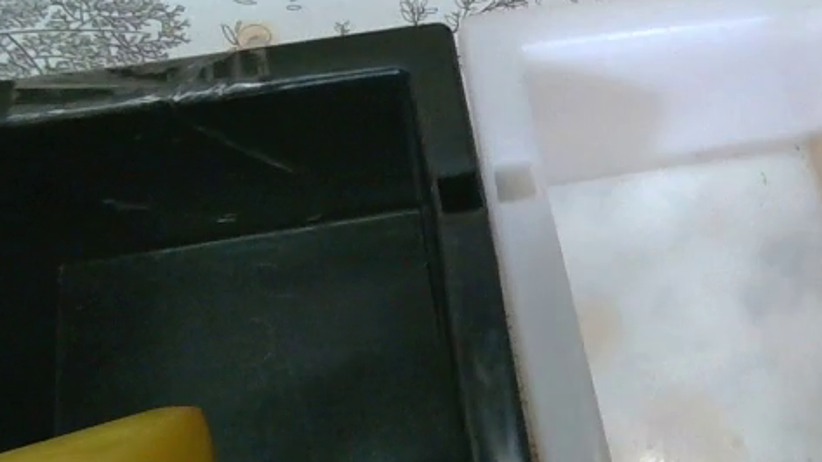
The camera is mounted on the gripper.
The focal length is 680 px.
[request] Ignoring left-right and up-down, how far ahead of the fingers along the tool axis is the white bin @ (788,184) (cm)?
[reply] About 11.5 centimeters
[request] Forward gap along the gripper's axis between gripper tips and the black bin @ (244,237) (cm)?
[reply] About 9.3 centimeters
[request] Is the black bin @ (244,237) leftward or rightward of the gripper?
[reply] Left
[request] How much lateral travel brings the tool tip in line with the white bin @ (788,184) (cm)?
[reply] Right 8.3 centimeters
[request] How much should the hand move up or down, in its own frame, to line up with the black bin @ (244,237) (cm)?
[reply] Down 2.2 centimeters
